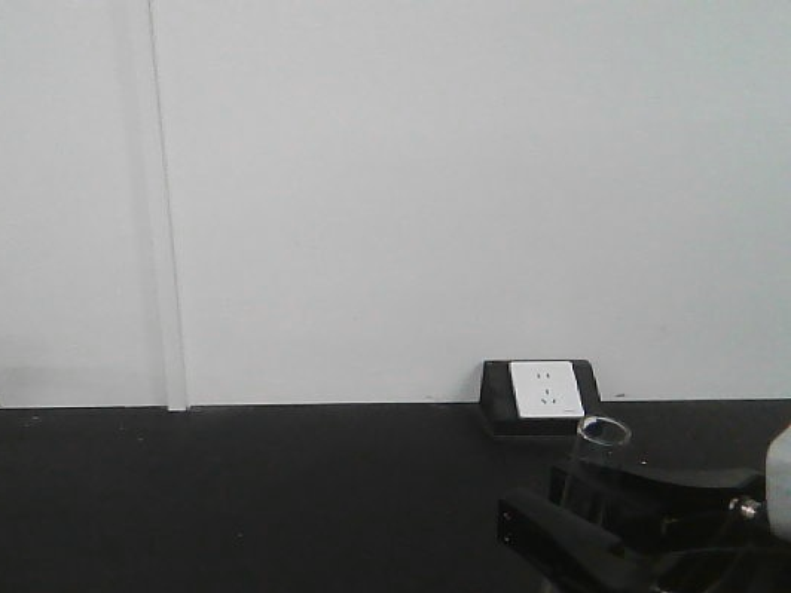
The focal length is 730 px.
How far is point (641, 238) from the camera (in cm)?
96.7
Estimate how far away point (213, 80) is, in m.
0.87
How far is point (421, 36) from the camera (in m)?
0.86
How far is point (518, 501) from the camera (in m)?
0.28
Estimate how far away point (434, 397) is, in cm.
104.9
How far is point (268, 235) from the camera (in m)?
0.95
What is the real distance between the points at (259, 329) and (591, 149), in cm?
48.6
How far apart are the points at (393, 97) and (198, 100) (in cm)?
23.4
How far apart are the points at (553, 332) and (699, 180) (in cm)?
26.2
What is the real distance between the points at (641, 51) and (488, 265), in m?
0.30
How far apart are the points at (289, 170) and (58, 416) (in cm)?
47.5
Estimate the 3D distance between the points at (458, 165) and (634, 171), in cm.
22.5
